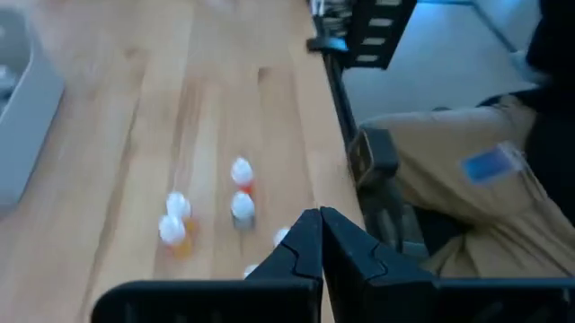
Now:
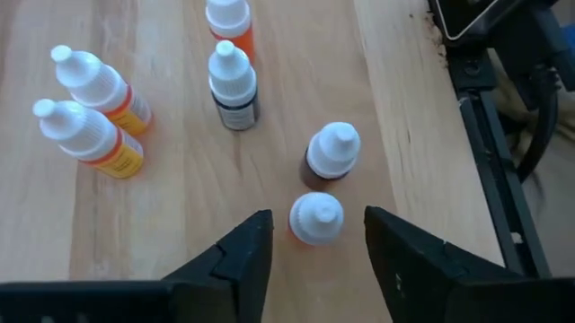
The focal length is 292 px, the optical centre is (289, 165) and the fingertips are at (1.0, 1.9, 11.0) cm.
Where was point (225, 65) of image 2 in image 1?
[240, 202]
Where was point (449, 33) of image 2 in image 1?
[355, 182]
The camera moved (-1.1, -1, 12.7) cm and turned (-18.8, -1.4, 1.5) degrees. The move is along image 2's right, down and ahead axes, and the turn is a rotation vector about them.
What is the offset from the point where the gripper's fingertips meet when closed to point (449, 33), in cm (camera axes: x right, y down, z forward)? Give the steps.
Same point in image 1: (355, 182)
Lens distortion: small
Corrected for the turn = (355, 182) rotated by (18.8, 1.4, -1.5) degrees = (364, 82)
Shift in x = 364 − 449 = -85 px
Pixels from centre = 364 − 289 = 75 px
Depth = (focal length × move right − pixels from centre × move ahead) ÷ shift = (292 × (-1.1) − 75 × 12.7) ÷ (-85) = (-321.2 − 952.5) ÷ (-85) = -1273.7 ÷ (-85) = 15.0 cm
Right of the camera ≈ 8.4 cm
Down from the camera ≈ -6.8 cm
From the fingertips = (right, down, depth) − fingertips = (8.4, -6.8, 15.0) − (1.0, 1.9, 11.0) = (7.4, -8.7, 4.0) cm
Between the fingers? no
